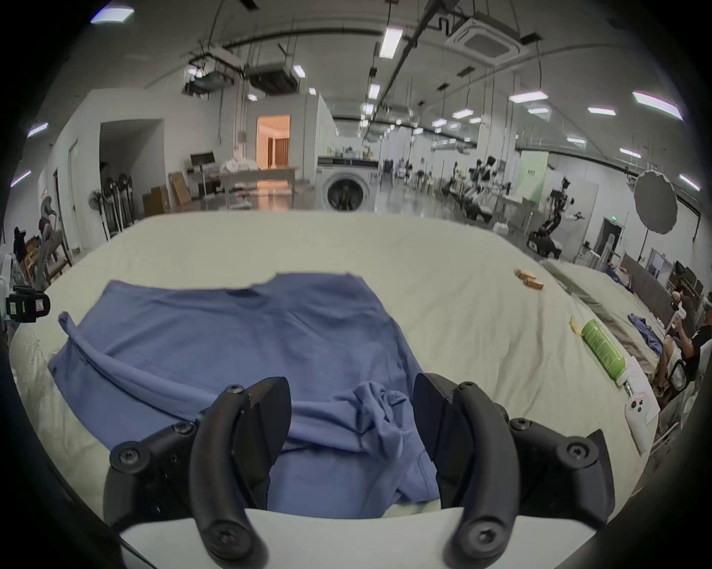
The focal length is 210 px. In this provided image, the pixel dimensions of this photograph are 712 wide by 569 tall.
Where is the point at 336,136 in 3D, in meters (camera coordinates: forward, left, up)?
(6.335, 0.715, 5.341)

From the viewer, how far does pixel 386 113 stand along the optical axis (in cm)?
603.6

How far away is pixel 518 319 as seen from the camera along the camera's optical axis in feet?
1.098

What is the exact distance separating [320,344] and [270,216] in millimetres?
666

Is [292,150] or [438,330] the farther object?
[292,150]

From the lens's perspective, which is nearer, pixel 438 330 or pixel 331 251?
pixel 438 330

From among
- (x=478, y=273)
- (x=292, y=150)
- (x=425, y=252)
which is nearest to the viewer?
(x=478, y=273)

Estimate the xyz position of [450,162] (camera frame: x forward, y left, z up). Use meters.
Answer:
(6.497, -3.520, 4.599)

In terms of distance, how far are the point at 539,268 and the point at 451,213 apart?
174.34 inches

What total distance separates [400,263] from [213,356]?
16.13 inches

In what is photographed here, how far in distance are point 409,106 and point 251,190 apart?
6.399 meters

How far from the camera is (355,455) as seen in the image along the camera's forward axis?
0.152m

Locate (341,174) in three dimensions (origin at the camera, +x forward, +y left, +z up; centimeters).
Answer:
(176.7, 13.6, 102.2)

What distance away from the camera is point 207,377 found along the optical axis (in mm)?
194

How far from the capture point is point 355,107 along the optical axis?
5.925 m

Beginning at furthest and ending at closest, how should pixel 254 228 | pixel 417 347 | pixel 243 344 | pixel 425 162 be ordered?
pixel 425 162, pixel 254 228, pixel 417 347, pixel 243 344

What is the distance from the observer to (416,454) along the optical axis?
148 millimetres

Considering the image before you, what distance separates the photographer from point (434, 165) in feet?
21.832

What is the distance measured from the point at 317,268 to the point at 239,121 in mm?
7118

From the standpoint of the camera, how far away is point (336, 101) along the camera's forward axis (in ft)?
19.009

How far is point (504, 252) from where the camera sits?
66.9cm

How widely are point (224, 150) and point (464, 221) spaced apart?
22.071 feet

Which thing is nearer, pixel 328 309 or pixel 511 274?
pixel 328 309
